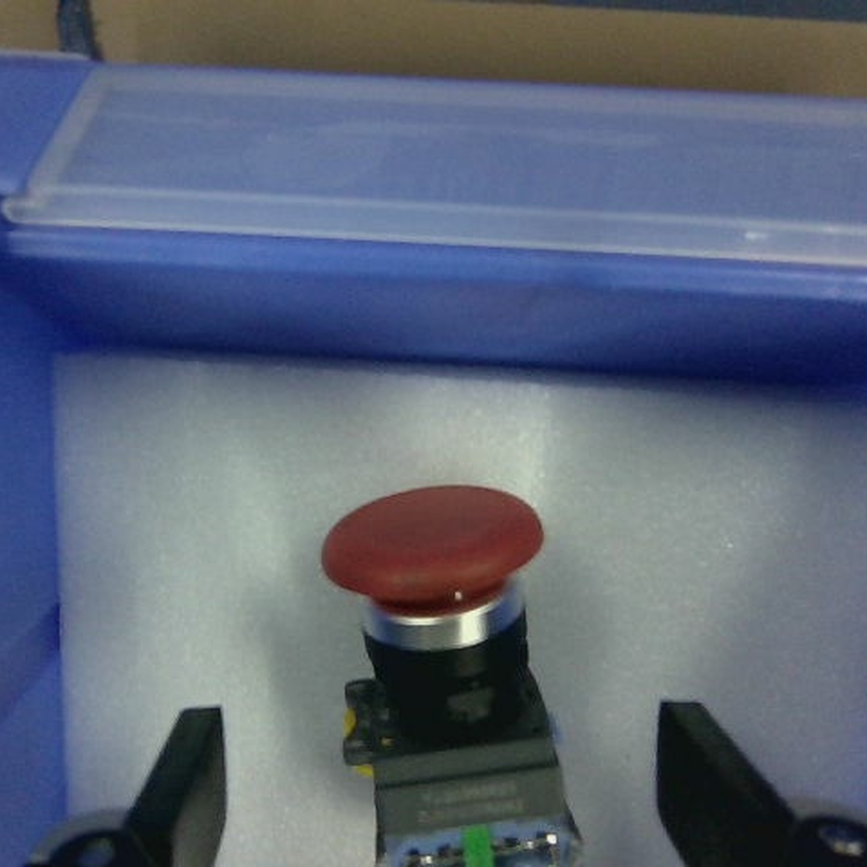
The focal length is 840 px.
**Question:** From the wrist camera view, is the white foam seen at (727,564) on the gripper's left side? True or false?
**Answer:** false

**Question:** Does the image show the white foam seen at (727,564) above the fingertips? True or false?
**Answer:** true

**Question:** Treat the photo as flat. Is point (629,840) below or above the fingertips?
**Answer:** below

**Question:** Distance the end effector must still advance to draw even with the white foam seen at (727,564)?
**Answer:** approximately 13 mm

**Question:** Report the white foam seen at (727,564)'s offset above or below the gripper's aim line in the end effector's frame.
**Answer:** up by 30 mm

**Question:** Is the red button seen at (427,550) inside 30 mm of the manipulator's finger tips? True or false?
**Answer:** false

